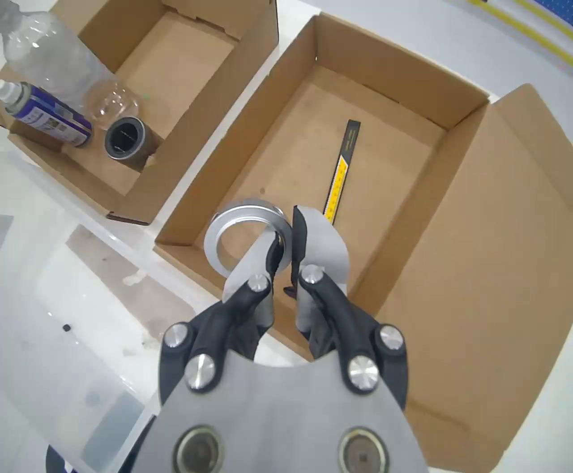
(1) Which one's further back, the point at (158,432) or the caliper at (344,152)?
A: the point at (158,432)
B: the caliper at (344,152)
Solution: B
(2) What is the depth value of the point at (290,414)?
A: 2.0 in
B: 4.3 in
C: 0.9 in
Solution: A
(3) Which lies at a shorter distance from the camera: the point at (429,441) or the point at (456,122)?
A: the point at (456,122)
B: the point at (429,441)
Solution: B
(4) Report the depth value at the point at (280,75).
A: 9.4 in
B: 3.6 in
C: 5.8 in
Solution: A
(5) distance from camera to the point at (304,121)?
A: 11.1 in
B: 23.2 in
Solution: A
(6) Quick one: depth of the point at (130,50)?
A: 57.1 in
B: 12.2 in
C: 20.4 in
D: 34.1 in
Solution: B
